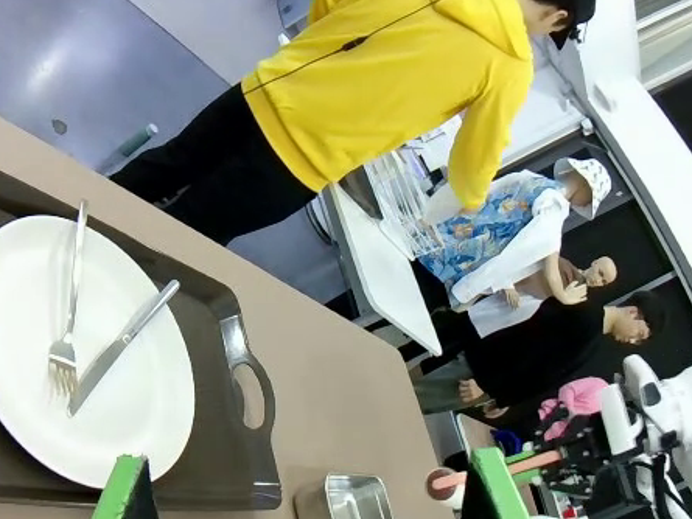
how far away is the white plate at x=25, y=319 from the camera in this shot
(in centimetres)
40.1 centimetres
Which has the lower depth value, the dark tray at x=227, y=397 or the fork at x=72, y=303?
the fork
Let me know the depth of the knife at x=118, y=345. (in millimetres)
483 millimetres
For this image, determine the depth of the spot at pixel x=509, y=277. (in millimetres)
1951 millimetres
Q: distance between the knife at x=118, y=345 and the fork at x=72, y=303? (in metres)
0.063 metres
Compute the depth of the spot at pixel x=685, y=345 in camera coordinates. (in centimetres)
364.2 centimetres
